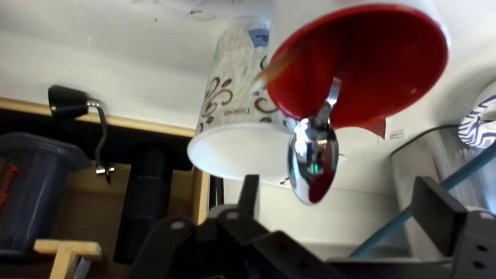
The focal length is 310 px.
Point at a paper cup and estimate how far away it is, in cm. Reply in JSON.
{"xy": [237, 148], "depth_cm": 21.5}
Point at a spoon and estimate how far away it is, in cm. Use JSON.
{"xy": [313, 147], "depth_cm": 17.8}
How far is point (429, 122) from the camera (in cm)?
40.0
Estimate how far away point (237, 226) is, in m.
0.111
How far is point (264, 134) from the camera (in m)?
0.200
